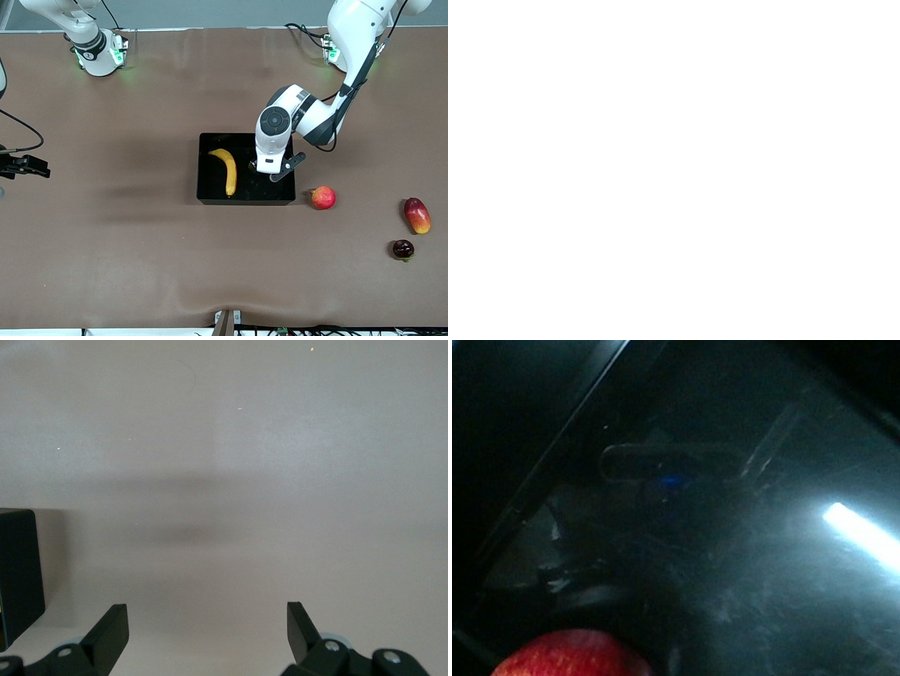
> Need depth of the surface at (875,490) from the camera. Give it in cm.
Somewhere near 20.6 centimetres.
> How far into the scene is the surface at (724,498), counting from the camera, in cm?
Estimated at 20.6 centimetres.
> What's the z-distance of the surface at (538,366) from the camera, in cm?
Close to 15.1 centimetres.
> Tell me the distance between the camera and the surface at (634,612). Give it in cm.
I'd say 21.1 centimetres.
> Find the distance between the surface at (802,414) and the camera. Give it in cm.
Around 20.4 centimetres.
